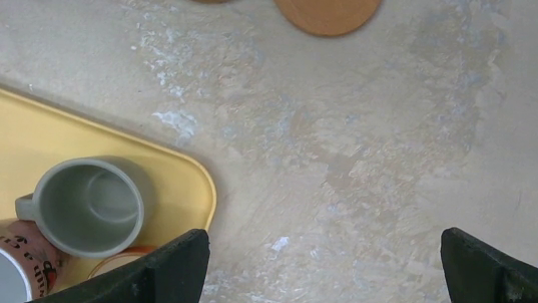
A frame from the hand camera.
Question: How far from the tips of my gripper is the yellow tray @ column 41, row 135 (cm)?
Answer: 25.6 centimetres

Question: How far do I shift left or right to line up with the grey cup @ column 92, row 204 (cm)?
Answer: left by 17.4 centimetres

